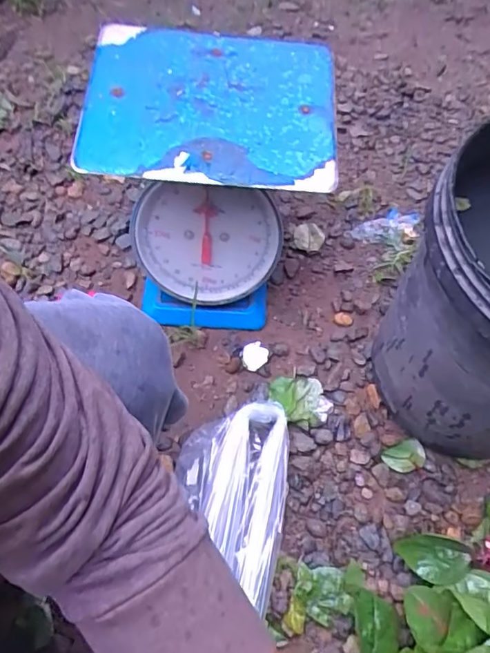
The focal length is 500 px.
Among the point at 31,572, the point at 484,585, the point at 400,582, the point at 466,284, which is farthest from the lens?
the point at 400,582

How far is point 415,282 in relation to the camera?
1.806ft

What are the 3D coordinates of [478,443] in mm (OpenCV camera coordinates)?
(282, 141, 604)

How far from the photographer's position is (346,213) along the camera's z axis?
2.959ft

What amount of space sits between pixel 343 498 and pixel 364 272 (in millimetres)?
372

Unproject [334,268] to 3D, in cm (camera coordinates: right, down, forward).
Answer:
(15.3, -9.8, 85.5)

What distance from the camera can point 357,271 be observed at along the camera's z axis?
0.850 meters

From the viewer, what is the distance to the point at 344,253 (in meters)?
0.864

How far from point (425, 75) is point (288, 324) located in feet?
2.200

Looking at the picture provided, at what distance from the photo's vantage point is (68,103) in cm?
106.8

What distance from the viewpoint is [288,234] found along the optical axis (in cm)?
87.9

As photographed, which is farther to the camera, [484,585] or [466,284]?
[484,585]

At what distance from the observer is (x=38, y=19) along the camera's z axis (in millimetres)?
1225

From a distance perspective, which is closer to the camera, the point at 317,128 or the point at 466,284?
the point at 466,284

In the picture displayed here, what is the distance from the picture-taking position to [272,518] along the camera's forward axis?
0.637m

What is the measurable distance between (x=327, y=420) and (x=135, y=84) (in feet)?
1.724

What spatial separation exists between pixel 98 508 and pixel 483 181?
521 millimetres

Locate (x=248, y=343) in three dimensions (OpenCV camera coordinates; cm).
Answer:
(0.5, 2.6, 78.2)

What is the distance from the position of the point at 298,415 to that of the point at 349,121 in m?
0.629

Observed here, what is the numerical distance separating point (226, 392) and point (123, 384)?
1.414 feet

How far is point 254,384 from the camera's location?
0.755m

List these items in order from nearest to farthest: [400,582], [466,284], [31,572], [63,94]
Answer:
[31,572], [466,284], [400,582], [63,94]

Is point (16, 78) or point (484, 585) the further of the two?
point (16, 78)
